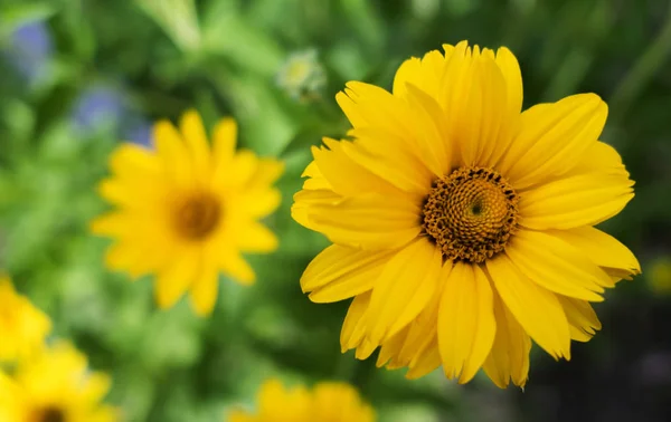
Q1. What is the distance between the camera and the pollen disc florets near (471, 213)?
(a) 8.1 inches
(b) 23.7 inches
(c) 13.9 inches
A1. (a)

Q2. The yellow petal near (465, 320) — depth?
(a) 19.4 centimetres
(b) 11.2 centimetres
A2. (a)

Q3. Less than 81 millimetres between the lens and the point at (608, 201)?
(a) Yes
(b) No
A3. (b)

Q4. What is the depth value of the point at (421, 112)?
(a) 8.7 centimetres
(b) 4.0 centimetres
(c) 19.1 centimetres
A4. (c)

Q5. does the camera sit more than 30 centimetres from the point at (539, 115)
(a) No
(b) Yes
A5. (a)

